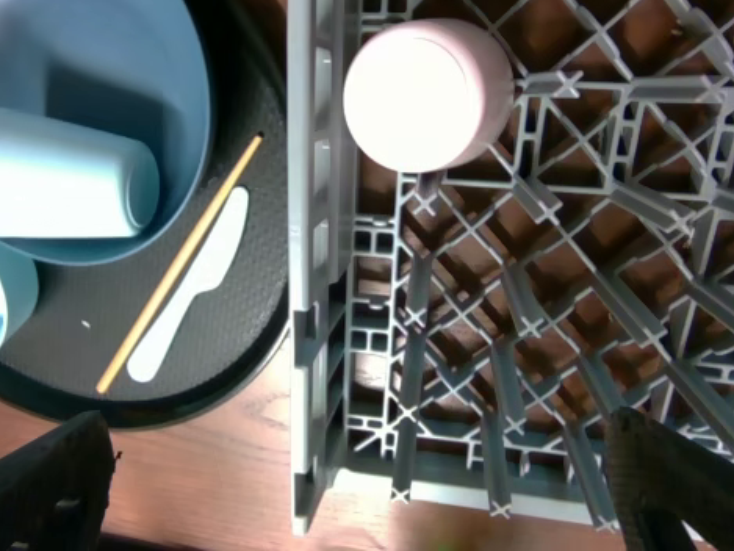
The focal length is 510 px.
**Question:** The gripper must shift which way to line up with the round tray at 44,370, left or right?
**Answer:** The round tray at 44,370? left.

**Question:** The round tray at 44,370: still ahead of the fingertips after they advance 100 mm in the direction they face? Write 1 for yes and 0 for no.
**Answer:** 1

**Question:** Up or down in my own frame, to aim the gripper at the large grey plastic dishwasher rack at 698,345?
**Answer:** Shift down.

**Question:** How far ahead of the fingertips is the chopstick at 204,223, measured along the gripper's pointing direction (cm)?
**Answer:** I'd say 24.4 cm.

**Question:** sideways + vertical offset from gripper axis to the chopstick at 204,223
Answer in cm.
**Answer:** Shift 10.3 cm to the left and 4.2 cm down.

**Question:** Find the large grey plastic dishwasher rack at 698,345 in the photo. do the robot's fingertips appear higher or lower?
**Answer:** In the photo, the robot's fingertips appear lower than the large grey plastic dishwasher rack at 698,345.

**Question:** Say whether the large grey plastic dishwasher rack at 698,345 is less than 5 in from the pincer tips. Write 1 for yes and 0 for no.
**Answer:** 0

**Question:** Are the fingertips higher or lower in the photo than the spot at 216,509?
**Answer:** In the photo, the fingertips appear higher than the spot at 216,509.

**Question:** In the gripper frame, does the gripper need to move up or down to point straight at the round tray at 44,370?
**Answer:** Go down.

